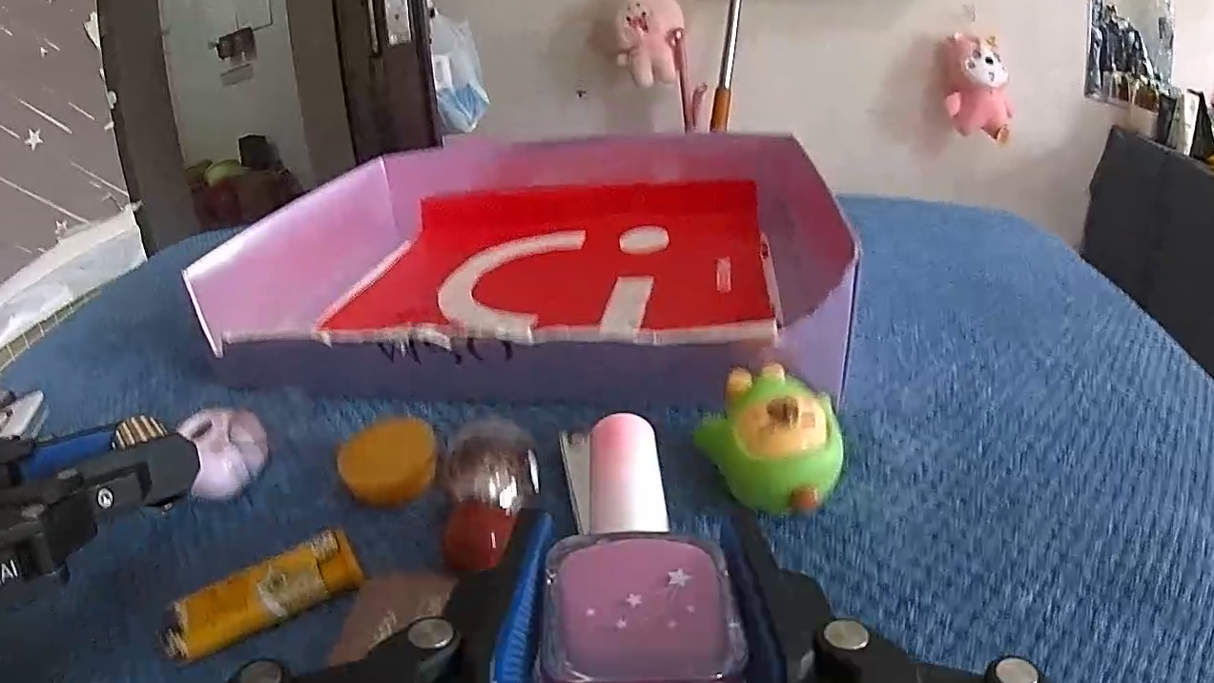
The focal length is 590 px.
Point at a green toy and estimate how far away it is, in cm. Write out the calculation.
Pixel: (778, 448)
Edges: (725, 410), (835, 483)
Size in the image = √((835 − 725)² + (483 − 410)²) = 132 px
Real size ≈ 4.1 cm
Depth = focal length × real size ÷ size in the image = 590 × 4.1 ÷ 132 = 18.3 cm
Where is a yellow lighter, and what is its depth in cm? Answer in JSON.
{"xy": [291, 582], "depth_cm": 15.1}
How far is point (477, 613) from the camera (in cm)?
8.1
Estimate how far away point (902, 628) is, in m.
0.139
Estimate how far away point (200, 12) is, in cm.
293.6
